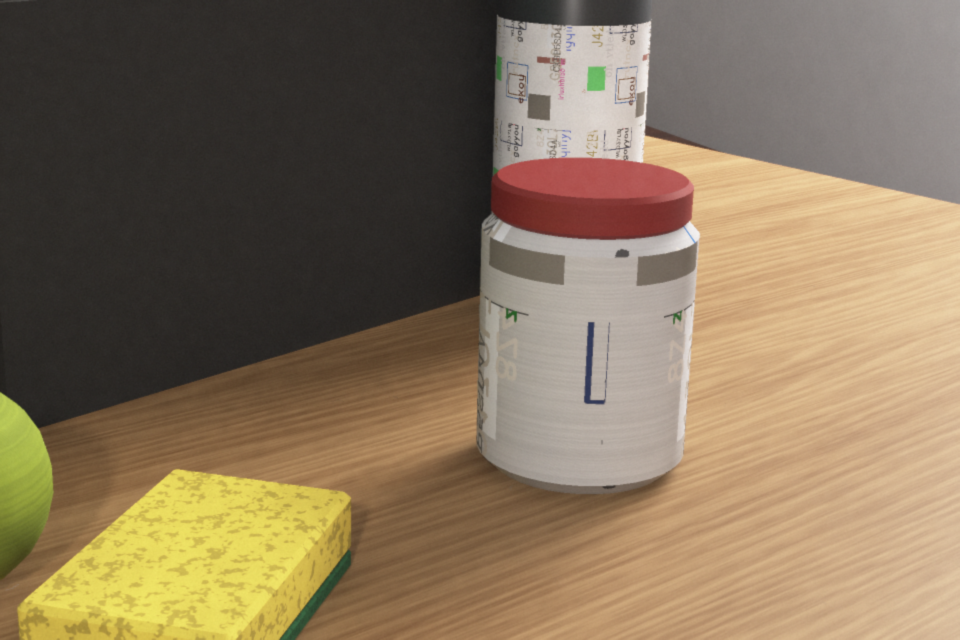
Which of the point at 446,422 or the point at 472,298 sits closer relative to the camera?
the point at 446,422

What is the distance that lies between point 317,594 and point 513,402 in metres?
0.119

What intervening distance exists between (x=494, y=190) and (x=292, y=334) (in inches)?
7.30

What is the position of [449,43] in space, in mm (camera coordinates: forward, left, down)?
(730, 15, -137)

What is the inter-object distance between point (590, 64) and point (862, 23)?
12.921ft

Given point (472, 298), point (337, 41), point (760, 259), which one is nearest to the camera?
point (337, 41)

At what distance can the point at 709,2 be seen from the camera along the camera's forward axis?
5.157 m

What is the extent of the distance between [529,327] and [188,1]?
206 mm

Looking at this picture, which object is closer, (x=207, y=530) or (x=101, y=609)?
(x=101, y=609)

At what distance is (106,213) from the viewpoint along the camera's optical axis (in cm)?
60.0

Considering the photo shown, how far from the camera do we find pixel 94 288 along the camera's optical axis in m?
0.604

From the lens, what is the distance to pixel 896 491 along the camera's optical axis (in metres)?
0.561

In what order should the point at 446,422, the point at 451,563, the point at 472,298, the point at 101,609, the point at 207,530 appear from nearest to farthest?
the point at 101,609 → the point at 207,530 → the point at 451,563 → the point at 446,422 → the point at 472,298

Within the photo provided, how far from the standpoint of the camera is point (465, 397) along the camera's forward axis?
645 millimetres

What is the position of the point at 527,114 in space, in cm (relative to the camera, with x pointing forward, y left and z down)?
(71.4, -2.3, -9.9)

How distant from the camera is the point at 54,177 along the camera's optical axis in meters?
0.578

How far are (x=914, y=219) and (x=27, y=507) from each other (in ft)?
2.278

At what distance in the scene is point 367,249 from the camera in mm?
719

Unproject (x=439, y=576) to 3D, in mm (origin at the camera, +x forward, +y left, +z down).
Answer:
(487, 13, 85)

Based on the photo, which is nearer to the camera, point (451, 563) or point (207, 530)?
point (207, 530)

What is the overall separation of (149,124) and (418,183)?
6.57 inches

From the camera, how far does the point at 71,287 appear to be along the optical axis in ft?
1.955

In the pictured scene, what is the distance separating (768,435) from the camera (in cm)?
61.2
